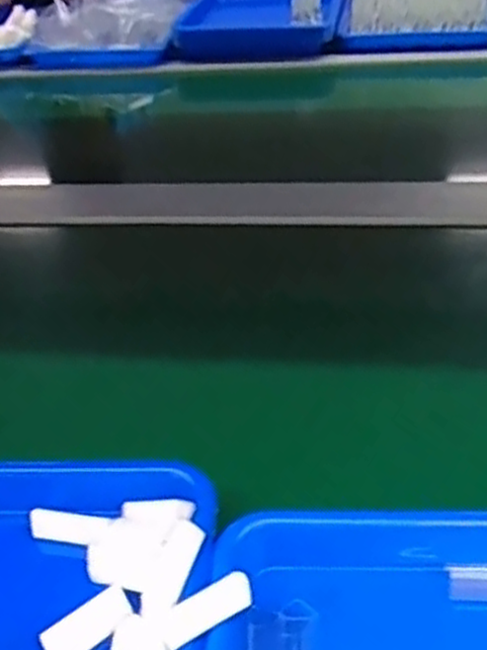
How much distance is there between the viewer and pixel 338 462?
2.025 ft

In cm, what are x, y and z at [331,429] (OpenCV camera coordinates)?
(7.1, 8.4, 61.2)

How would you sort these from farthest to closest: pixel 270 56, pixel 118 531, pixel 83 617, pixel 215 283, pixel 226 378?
1. pixel 215 283
2. pixel 270 56
3. pixel 226 378
4. pixel 118 531
5. pixel 83 617

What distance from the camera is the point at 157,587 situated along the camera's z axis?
0.392m

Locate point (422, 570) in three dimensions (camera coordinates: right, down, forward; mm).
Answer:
(94, 129, 401)

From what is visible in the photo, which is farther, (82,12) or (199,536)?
(82,12)

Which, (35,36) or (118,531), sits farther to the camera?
(35,36)

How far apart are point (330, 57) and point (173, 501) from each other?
971 mm

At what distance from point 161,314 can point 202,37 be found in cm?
85.2

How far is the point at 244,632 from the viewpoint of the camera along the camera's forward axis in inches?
14.45

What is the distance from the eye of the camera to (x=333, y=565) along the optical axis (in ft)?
1.329

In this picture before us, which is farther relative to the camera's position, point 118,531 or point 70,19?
point 70,19

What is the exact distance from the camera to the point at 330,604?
1.289ft

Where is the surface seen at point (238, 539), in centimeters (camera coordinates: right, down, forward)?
(-0.3, 11.5, 40.4)

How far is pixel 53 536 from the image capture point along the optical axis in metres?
0.435

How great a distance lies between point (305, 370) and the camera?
0.601m

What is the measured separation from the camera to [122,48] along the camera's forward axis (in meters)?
1.217

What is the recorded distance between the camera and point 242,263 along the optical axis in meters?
1.751

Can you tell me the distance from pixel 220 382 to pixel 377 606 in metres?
0.251

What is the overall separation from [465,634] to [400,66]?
1.040 metres

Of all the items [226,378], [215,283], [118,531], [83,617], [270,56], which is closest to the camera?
[83,617]

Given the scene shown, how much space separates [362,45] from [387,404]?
72.9 centimetres

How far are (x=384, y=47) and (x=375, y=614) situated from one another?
957mm
